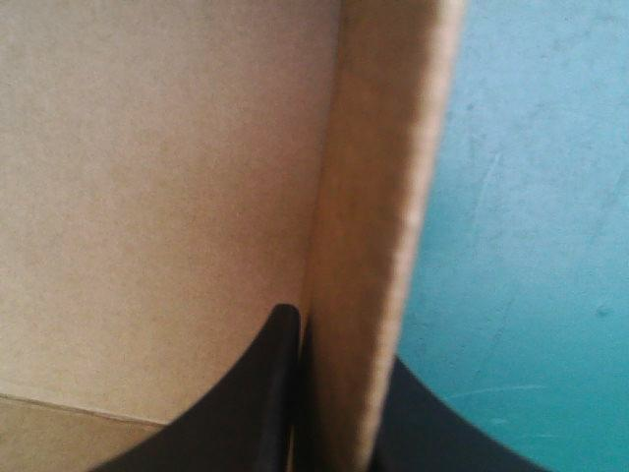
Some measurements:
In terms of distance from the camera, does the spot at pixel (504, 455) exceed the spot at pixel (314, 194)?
nope

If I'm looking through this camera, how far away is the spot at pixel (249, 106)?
In this image, the depth of the spot at pixel (249, 106) is roughly 16.2 centimeters.

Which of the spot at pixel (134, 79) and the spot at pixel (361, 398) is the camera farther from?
Between the spot at pixel (134, 79) and the spot at pixel (361, 398), the greater distance from the camera belongs to the spot at pixel (134, 79).

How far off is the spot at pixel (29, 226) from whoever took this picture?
From the look of it, the spot at pixel (29, 226) is 17.6 centimeters from the camera.

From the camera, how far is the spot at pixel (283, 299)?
The distance from the camera to the spot at pixel (283, 299) is 17.8 centimeters.

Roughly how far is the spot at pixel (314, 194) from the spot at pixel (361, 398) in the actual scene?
Taking depth into account, the spot at pixel (314, 194) and the spot at pixel (361, 398) are 10.0 centimeters apart.

